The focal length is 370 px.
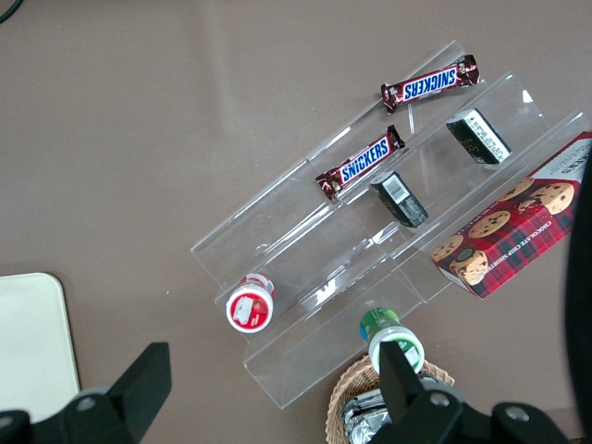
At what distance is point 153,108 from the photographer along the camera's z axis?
22.40 inches

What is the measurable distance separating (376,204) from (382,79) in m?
0.197

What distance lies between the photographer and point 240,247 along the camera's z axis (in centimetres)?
59.0

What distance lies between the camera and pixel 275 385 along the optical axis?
0.509 m

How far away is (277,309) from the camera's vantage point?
0.594m

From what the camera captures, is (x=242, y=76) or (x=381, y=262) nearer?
(x=381, y=262)

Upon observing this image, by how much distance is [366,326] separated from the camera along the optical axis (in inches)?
17.00

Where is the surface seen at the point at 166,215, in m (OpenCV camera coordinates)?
(-0.214, -0.007, 0.584)

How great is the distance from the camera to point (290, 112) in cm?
57.5

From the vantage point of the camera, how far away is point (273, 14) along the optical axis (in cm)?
55.8

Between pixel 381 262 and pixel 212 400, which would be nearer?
pixel 381 262

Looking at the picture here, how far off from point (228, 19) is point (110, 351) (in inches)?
22.02

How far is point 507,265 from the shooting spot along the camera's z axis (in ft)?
1.180

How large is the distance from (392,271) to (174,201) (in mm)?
352

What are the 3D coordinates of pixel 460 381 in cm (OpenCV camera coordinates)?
(26.7, 27.4, 62.2)

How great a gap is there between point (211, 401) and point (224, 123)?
459 millimetres

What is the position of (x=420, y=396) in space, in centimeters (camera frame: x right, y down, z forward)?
(3.2, 4.8, 10.1)

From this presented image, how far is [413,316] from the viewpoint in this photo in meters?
0.607

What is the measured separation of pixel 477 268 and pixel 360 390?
353 millimetres

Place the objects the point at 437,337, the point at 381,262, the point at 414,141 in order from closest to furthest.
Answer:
the point at 381,262, the point at 414,141, the point at 437,337

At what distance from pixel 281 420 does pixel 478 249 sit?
451 mm

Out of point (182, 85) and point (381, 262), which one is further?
point (182, 85)

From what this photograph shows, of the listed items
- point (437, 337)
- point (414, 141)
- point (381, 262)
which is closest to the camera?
point (381, 262)
